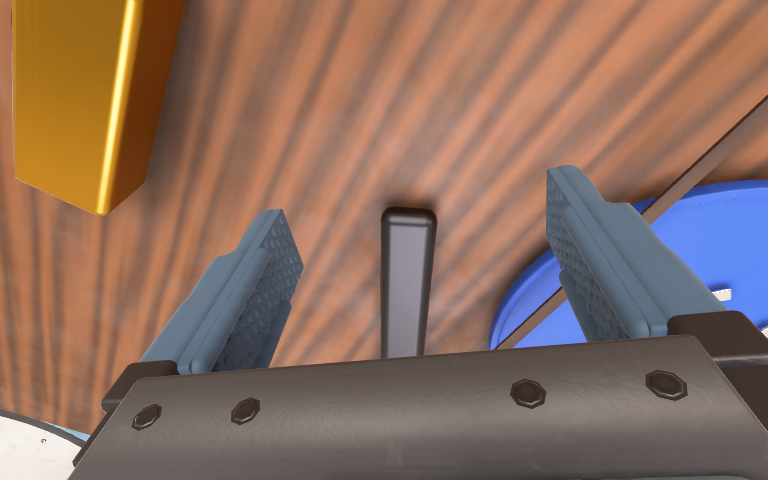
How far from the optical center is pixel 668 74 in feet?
0.643

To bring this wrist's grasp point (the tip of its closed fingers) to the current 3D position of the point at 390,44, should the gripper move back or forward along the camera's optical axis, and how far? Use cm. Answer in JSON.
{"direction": "forward", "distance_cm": 4.7}

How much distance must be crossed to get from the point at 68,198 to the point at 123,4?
0.115 metres

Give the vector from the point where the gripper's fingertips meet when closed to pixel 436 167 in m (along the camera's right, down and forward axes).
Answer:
(0.020, -0.035, 0.085)

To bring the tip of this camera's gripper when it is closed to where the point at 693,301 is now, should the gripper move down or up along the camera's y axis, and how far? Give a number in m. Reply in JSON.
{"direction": "down", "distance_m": 0.018}

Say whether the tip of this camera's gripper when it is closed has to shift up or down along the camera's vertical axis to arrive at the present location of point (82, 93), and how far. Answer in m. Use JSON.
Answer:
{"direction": "up", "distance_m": 0.059}

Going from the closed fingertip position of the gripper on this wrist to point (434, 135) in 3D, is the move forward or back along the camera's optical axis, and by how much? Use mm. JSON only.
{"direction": "forward", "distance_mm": 73}

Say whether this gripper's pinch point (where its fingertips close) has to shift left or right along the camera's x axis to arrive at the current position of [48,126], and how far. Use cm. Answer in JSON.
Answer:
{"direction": "left", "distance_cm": 17.1}

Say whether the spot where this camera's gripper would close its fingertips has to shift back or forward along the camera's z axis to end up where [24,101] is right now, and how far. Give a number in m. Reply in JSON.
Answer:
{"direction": "forward", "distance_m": 0.036}

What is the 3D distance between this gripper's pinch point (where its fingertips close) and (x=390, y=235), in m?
0.096

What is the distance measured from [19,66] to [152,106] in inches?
2.06

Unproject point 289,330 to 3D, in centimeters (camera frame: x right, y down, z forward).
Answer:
(-7.8, 7.5, 34.0)

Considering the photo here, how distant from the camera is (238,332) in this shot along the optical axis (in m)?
0.113

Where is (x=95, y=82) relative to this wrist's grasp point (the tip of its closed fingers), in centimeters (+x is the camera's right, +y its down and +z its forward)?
(-13.8, -6.3, 2.7)

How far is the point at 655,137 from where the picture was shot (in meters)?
0.215

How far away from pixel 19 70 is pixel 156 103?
0.054 metres

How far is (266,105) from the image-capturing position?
8.87 inches

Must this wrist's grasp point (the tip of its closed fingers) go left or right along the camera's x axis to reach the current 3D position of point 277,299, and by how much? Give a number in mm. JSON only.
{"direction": "left", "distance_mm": 47}

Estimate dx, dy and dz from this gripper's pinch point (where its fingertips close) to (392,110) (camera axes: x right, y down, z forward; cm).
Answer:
(-0.6, -6.3, 6.7)

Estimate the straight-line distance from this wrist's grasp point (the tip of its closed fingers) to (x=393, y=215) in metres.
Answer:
0.091
